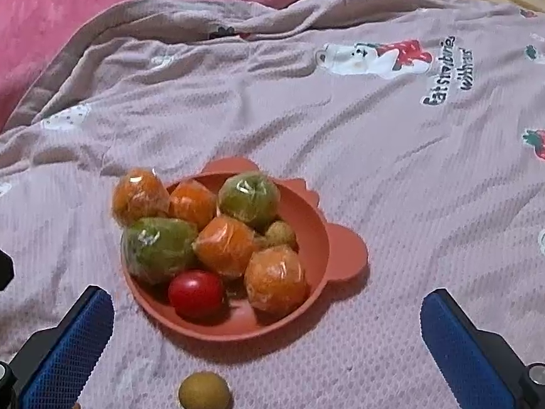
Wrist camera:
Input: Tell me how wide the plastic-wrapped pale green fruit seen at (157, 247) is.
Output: That'd be about 4.6 centimetres.
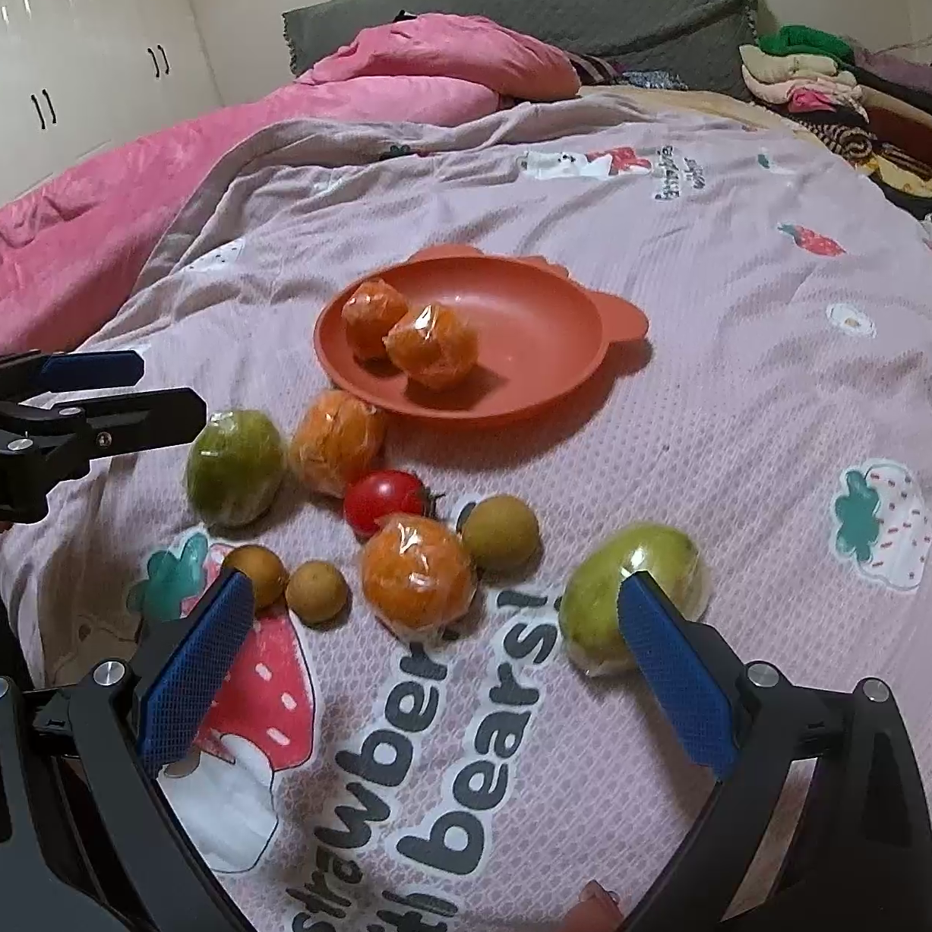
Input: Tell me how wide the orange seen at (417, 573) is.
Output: That'd be about 3.5 centimetres.
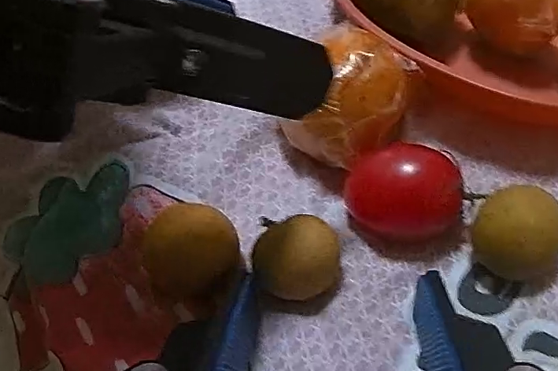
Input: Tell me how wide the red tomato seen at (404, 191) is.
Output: That'd be about 3.2 centimetres.
